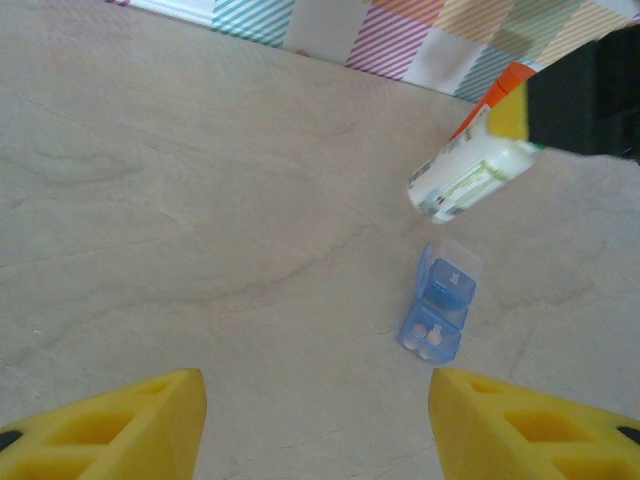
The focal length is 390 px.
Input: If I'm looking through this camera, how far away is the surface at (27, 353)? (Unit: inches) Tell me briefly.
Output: From where the picture was taken, the surface at (27, 353) is about 8.2 in away.
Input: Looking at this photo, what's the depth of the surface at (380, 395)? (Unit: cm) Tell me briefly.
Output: Measured from the camera, the surface at (380, 395) is 26.5 cm away.
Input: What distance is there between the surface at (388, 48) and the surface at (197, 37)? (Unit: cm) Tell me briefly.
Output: The distance separating the surface at (388, 48) and the surface at (197, 37) is roughly 24.1 cm.
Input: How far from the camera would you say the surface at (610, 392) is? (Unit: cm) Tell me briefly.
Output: Seen from the camera, the surface at (610, 392) lies at a depth of 34.0 cm.
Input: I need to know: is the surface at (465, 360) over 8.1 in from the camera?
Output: Yes.
